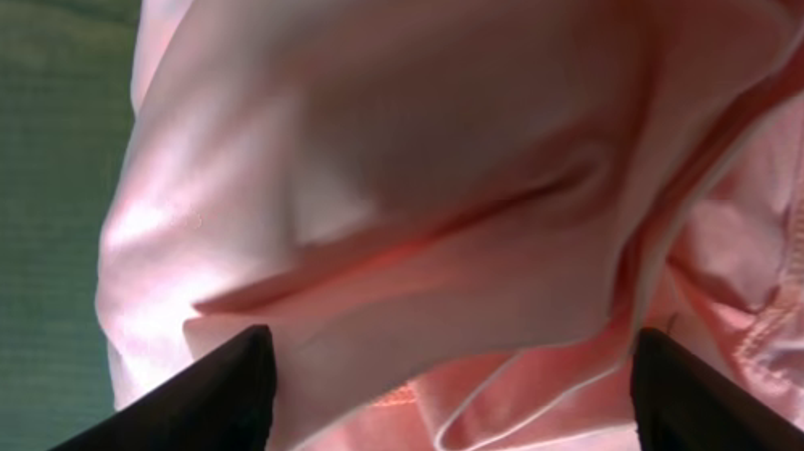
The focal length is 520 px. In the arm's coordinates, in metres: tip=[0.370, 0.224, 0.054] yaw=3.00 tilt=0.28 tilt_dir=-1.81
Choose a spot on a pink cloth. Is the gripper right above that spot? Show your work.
Pink cloth: at (426, 132)
Spot straight below the gripper: (451, 327)
Gap right in the image: about -0.006 m
Gap up in the image: about 0.042 m
Image right, in the arm's axes = (cos(yaw), sin(yaw)) = (cos(3.00), sin(3.00)) = (-0.990, 0.141)
Image up, in the arm's axes = (-sin(yaw), cos(yaw)) = (-0.141, -0.990)
Move = gap right * image right + gap up * image up = -0.006 * (-0.990, 0.141) + 0.042 * (-0.141, -0.990) = (0.000, -0.042) m
Target = tip + move = (0.370, 0.224) + (0.000, -0.042) = (0.370, 0.182) m
Length of the move = sqrt(0.000^2 + (-0.042)^2) = 0.042 m
Lined up (within 0.02 m)? 0.042 >= 0.02, so no
